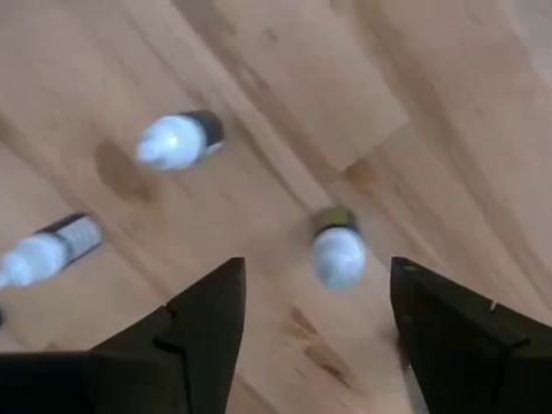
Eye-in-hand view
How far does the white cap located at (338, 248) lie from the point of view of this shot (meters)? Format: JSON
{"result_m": 0.125}
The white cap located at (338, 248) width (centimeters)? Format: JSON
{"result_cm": 1.7}
